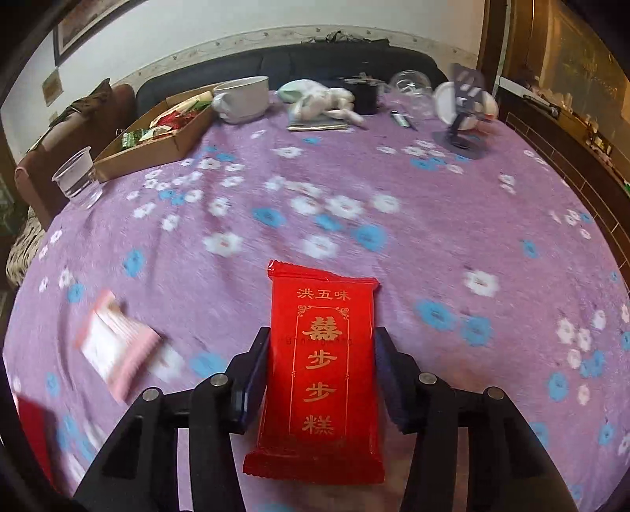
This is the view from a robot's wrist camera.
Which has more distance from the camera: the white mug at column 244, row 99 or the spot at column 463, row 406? The white mug at column 244, row 99
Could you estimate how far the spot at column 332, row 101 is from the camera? Around 10.4 inches
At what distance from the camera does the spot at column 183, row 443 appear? Around 3.5 inches
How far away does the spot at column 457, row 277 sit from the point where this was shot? Around 5.7 inches
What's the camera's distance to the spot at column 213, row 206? Around 7.1 inches
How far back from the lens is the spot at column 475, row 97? Around 8.3 inches
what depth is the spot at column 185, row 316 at Around 5.1 inches
